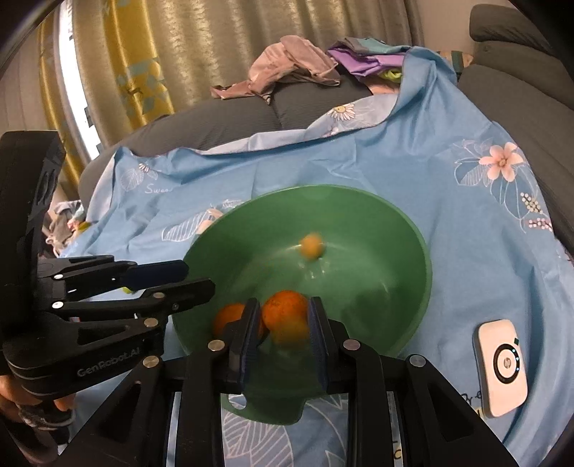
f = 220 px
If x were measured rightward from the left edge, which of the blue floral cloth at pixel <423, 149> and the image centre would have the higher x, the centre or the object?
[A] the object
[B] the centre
[A] the object
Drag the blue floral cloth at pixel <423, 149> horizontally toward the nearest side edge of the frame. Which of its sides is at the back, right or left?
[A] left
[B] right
[A] left
